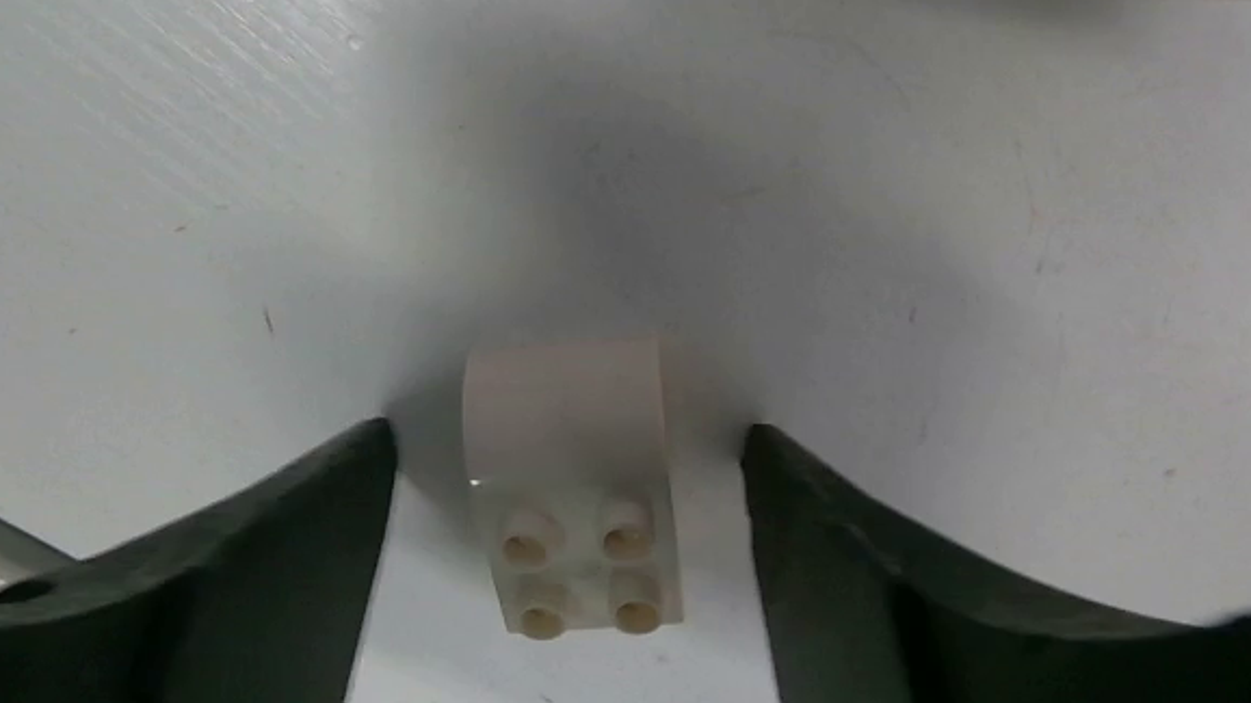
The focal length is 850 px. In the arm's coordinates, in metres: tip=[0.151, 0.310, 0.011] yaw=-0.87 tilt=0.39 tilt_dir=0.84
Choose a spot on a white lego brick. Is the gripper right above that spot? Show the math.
White lego brick: pixel (576, 483)
Going straight down, the gripper lands at: (567, 442)
Offset right in the picture: about 0.004 m
Offset up in the picture: about 0.005 m (measured parallel to the ground, though from here the point appears below the landing spot)
Picture right, in the arm's axes = (cos(yaw), sin(yaw)) = (cos(-0.87), sin(-0.87)) = (0.645, -0.764)
Picture up, in the arm's axes = (-sin(yaw), cos(yaw)) = (0.764, 0.645)
Move = offset right * picture right + offset up * picture up = 0.004 * (0.645, -0.764) + 0.005 * (0.764, 0.645) = (0.006, 0.000) m
Target = tip + move = (0.151, 0.310) + (0.006, 0.000) = (0.157, 0.310) m
Length of the move = sqrt(0.006^2 + 0.000^2) = 0.006 m
Lined up (within 0.02 m)? 0.006 < 0.02, so yes
